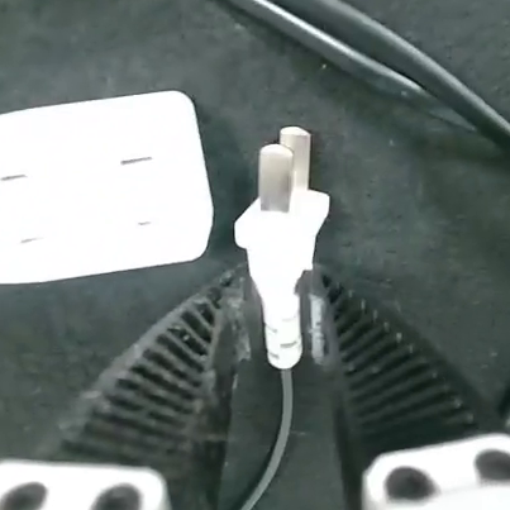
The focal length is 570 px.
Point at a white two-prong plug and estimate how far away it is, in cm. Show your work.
Pixel: (281, 243)
Opposite edges: (263, 317), (298, 127)
Span in the image = √((298 - 263)² + (317 - 127)²) = 193 px
Actual span ≈ 4.2 cm
Depth = focal length · actual span / span in the image = 570 · 4.2 / 193 = 12.4 cm
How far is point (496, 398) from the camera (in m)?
0.15
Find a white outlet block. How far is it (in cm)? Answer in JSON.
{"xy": [65, 186], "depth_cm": 10.2}
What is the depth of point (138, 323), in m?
0.13
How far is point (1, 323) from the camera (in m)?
0.13
